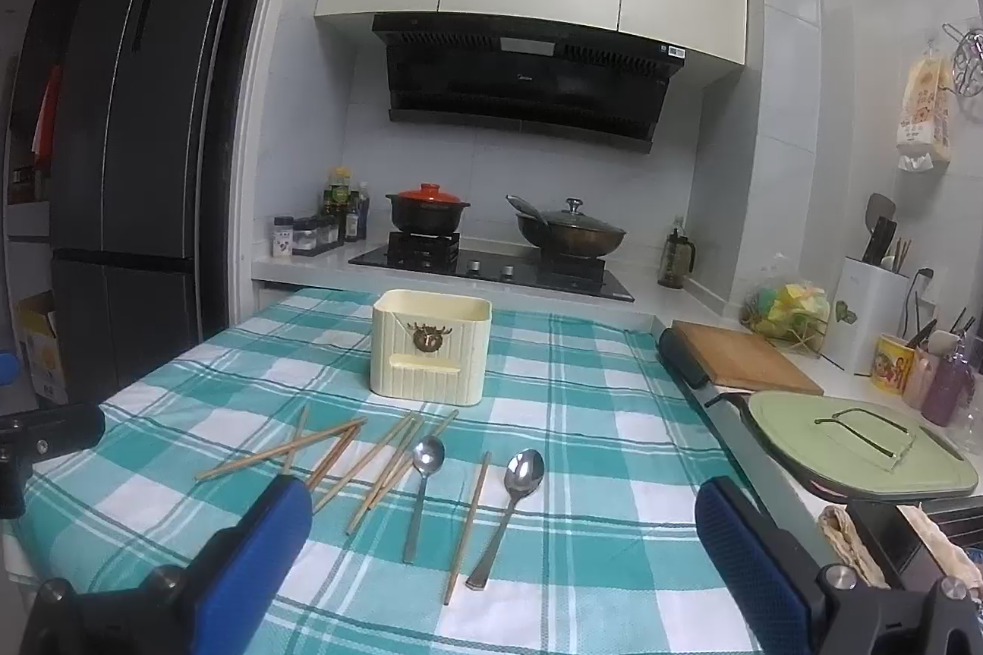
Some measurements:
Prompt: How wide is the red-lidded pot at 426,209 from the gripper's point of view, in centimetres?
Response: 20.7cm

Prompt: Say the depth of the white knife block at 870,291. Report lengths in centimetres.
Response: 76.5cm

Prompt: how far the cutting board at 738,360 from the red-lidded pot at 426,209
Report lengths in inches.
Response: 35.5in

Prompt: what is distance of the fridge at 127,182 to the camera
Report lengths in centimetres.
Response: 98.5cm

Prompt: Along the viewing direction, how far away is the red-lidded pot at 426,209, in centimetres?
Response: 125.6cm

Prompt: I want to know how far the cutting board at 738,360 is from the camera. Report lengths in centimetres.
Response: 73.6cm

